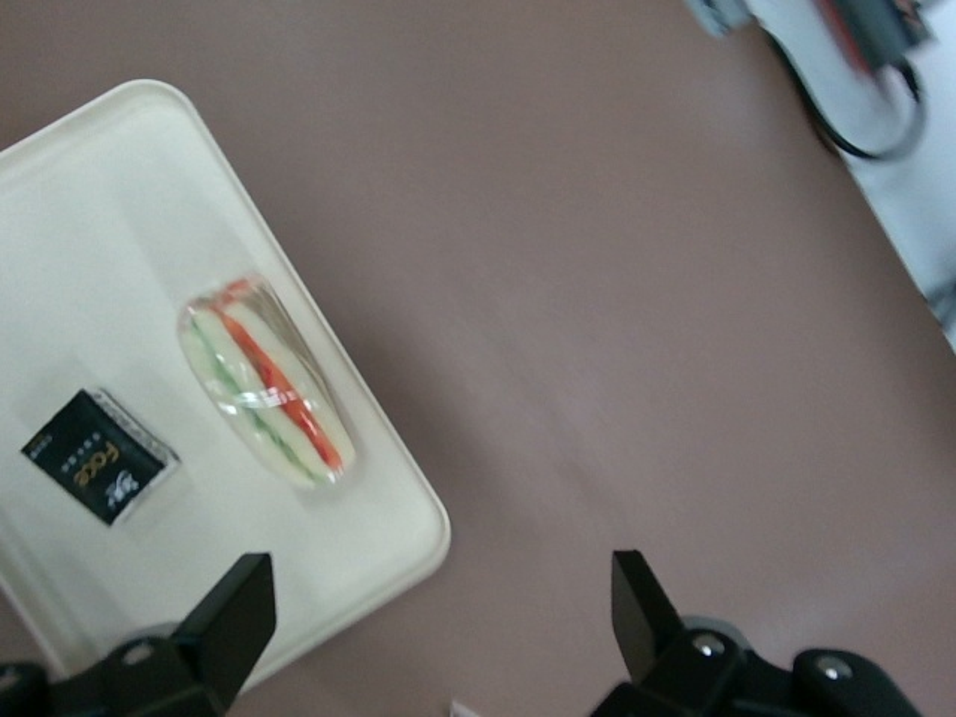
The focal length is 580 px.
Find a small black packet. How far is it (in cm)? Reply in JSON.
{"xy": [99, 456], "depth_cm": 35.4}
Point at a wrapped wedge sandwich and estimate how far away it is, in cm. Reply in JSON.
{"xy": [269, 381], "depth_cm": 34.4}
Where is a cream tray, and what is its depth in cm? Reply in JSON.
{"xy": [105, 253], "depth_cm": 38.1}
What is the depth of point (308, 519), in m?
0.392
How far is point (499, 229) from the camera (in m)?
0.404
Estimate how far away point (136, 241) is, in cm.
38.3
